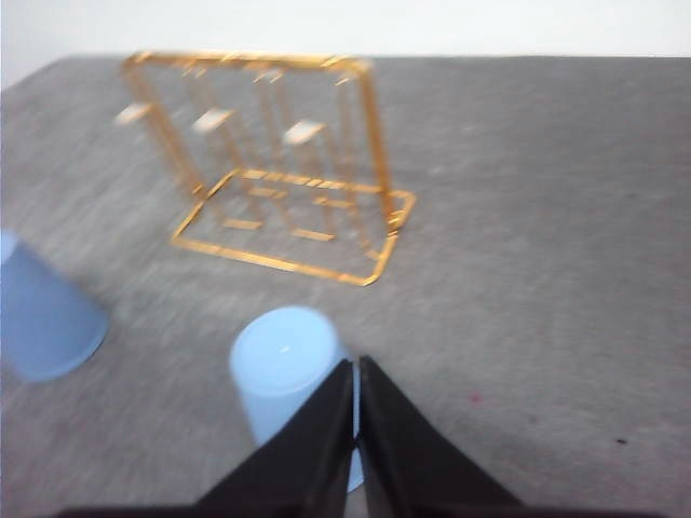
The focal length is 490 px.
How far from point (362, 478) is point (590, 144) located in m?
0.405

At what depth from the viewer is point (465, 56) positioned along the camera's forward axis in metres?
0.688

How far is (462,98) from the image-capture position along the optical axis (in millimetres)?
610

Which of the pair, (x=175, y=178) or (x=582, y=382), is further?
(x=175, y=178)

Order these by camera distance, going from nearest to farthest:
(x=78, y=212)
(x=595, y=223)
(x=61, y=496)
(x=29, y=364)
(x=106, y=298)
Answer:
(x=61, y=496) < (x=29, y=364) < (x=595, y=223) < (x=106, y=298) < (x=78, y=212)

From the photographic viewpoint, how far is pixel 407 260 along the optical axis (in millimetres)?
434

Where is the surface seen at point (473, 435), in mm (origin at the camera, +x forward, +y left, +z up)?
(318, -77, -115)

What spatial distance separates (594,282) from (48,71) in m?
0.987

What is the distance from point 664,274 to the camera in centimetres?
38.2

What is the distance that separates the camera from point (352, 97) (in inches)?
25.77

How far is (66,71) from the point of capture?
2.923 ft

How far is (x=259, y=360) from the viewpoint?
0.254 m

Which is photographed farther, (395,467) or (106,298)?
(106,298)

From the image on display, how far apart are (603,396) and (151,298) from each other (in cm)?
37.6

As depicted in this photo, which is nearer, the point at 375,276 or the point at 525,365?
the point at 525,365

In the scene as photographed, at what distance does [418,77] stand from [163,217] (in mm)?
382

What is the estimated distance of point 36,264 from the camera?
0.368 m

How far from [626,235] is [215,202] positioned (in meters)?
0.405

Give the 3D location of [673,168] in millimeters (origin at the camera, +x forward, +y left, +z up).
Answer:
(464, -301, 84)

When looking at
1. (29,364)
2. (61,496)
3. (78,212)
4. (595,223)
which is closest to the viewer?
(61,496)

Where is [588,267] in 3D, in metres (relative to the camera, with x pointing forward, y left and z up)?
(0.398, -0.190, -0.008)

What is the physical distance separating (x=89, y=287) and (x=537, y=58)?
1.981ft

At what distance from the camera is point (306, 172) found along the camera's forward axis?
0.553 m
